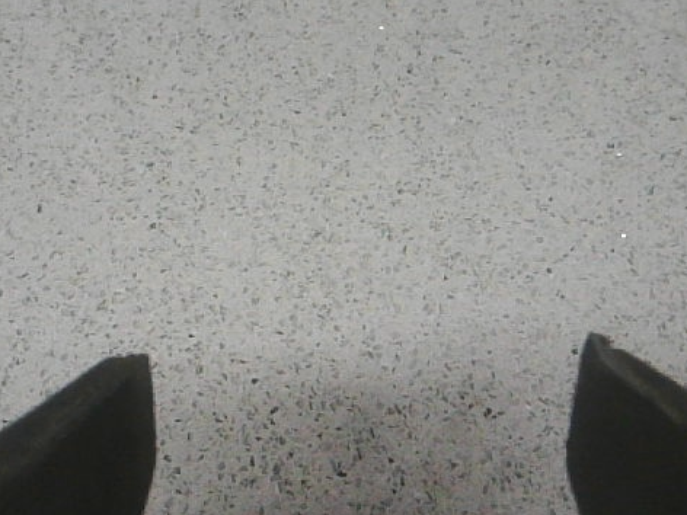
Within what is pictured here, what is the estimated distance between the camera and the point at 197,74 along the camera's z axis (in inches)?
12.86

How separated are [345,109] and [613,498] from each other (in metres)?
0.241

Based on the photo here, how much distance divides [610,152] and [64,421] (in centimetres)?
26.8

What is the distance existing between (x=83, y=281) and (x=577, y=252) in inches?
7.73

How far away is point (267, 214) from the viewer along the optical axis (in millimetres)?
296

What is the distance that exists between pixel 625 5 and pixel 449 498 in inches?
9.47

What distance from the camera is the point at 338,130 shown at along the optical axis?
1.023 ft

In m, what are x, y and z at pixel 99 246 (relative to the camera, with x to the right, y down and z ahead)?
(-0.099, -0.005, 0.293)

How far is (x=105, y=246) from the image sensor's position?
11.52 inches

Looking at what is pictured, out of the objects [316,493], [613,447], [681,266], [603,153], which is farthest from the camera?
[603,153]

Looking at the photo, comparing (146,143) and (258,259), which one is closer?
(258,259)

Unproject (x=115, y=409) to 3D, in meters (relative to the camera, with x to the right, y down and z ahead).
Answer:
(-0.031, 0.021, 0.100)

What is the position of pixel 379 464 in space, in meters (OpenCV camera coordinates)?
(0.013, 0.073, 0.254)

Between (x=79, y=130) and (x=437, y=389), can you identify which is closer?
(x=437, y=389)

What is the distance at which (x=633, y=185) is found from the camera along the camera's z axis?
295 mm

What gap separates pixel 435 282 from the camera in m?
0.281

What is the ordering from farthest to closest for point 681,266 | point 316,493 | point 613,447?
1. point 681,266
2. point 316,493
3. point 613,447

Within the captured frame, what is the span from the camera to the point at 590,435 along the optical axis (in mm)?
106

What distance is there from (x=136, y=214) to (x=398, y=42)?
142mm

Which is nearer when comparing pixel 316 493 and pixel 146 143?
pixel 316 493

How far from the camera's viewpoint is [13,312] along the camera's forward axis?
28.3 centimetres

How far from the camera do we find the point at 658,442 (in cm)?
8.9

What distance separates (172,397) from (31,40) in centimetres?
18.9
